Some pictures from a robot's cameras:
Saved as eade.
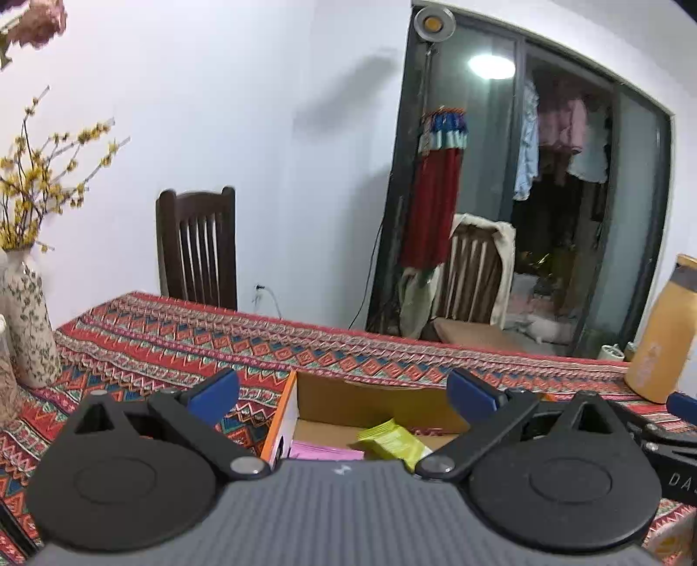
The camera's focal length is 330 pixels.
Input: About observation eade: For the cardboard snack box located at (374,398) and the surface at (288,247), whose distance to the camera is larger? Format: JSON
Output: {"value": "surface at (288,247)"}
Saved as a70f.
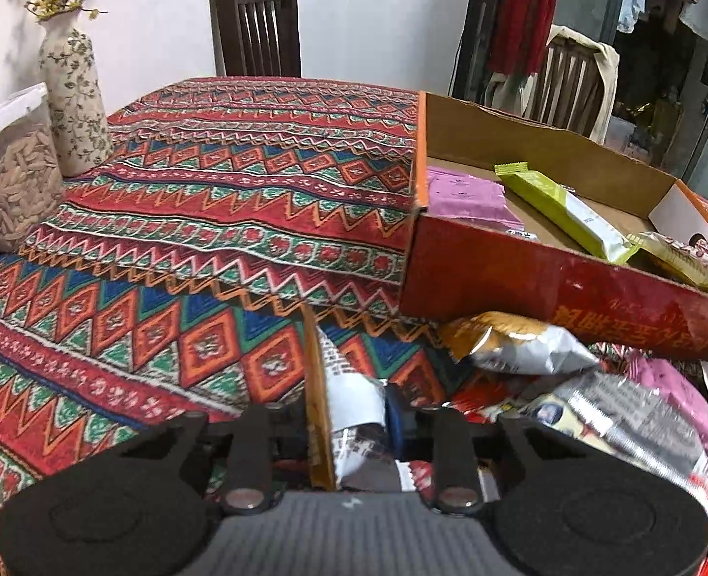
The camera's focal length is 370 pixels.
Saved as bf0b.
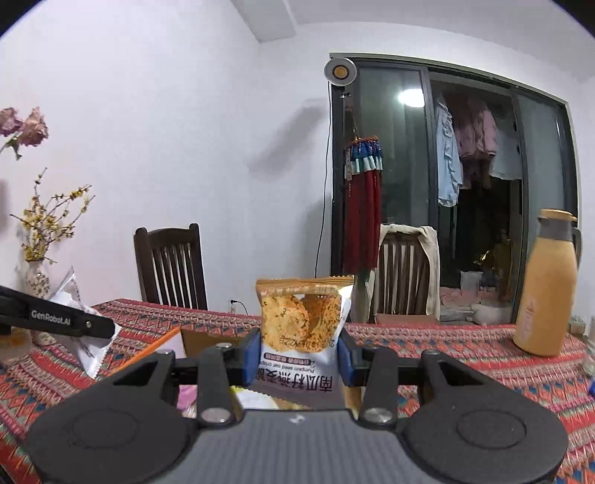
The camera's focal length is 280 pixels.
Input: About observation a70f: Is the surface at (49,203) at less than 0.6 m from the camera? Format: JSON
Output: {"value": true}
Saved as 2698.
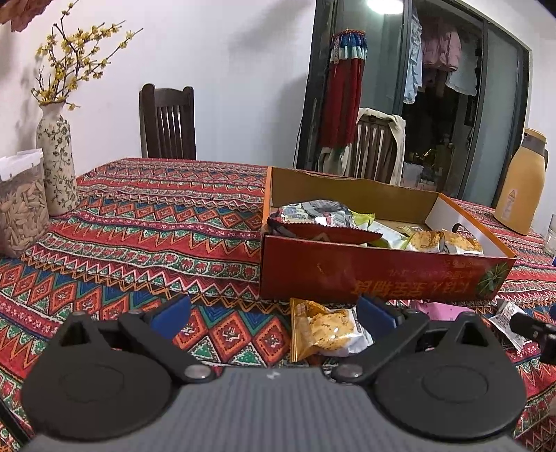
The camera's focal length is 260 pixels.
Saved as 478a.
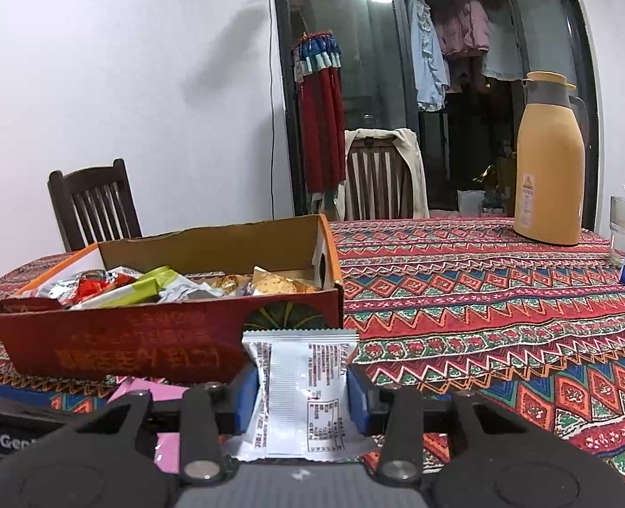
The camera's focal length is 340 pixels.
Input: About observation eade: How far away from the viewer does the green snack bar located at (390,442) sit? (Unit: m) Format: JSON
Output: {"value_m": 0.320}
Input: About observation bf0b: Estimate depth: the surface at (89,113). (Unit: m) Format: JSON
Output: {"value_m": 0.558}
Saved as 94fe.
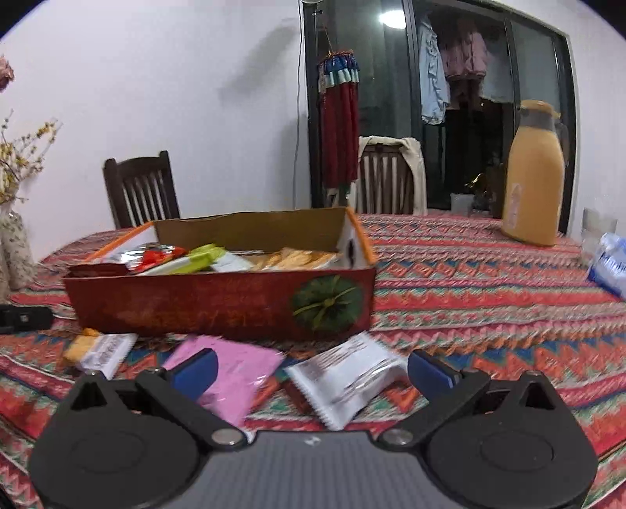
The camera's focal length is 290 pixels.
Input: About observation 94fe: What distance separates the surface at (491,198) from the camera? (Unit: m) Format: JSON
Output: {"value_m": 3.199}
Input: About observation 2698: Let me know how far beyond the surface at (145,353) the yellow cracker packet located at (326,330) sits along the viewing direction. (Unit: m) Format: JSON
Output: {"value_m": 0.115}
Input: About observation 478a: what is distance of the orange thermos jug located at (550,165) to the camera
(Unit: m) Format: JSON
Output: {"value_m": 0.448}
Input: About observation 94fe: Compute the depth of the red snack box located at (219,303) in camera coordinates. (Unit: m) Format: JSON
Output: {"value_m": 0.231}
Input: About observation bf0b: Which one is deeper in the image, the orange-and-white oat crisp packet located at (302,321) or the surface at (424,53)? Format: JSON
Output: {"value": "surface at (424,53)"}
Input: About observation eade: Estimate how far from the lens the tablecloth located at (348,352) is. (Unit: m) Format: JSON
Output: {"value_m": 0.544}
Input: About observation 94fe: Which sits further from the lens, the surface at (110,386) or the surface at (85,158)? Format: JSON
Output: {"value": "surface at (85,158)"}
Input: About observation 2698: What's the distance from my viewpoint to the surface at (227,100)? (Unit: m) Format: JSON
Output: {"value_m": 1.676}
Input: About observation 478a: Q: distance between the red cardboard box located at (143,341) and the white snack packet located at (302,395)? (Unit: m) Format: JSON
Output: {"value_m": 0.138}
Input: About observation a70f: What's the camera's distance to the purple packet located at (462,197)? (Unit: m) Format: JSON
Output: {"value_m": 0.260}
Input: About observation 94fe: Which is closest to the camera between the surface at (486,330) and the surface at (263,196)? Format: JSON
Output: {"value": "surface at (486,330)"}
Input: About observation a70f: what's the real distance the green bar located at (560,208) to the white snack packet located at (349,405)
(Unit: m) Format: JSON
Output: {"value_m": 0.264}
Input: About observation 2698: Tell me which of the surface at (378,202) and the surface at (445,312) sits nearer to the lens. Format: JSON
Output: {"value": "surface at (445,312)"}
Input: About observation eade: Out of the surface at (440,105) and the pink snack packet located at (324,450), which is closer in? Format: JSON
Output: {"value": "pink snack packet located at (324,450)"}
